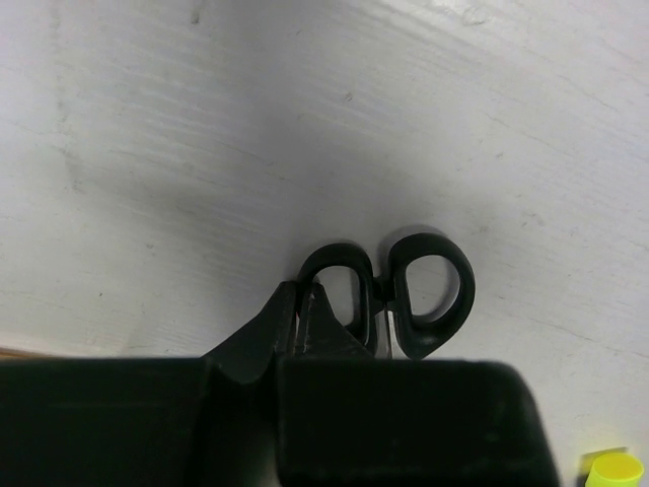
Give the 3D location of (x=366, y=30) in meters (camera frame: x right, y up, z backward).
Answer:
(0.013, 0.056, -0.102)

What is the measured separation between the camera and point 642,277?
6.17 inches

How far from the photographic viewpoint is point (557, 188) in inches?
5.18

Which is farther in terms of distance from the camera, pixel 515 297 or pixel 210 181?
pixel 515 297

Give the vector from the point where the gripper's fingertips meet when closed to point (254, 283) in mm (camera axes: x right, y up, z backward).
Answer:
(-18, 3, -1)

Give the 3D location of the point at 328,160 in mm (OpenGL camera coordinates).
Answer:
(3, 27, -123)

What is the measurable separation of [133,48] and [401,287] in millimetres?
111

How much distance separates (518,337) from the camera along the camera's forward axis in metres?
0.174

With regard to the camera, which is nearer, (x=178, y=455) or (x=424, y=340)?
(x=178, y=455)

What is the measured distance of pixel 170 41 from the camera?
102mm

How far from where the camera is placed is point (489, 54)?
10.7cm

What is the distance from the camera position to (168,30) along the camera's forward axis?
0.329ft

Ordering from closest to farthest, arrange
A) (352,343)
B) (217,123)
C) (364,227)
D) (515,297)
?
(352,343) < (217,123) < (364,227) < (515,297)

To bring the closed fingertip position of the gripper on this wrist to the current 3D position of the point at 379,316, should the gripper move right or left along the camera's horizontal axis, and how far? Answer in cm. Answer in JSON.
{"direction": "right", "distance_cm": 3.0}

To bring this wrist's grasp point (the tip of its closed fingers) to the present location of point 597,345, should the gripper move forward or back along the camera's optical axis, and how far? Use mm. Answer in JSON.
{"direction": "forward", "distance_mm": 31}

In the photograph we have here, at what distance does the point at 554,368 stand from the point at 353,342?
0.492ft

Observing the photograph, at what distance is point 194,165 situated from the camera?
0.399ft

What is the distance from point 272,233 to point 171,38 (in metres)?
0.065

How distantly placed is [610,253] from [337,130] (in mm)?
116

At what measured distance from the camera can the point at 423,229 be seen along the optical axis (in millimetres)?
139

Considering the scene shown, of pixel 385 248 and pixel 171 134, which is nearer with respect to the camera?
pixel 171 134

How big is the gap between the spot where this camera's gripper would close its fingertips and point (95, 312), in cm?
8.2

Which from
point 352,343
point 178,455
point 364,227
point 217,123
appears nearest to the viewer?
point 178,455

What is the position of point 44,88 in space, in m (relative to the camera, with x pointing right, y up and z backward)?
(-0.074, 0.043, -0.107)

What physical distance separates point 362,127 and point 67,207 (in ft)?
0.320

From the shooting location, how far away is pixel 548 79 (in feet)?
0.365

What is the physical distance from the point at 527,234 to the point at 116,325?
16.2 centimetres
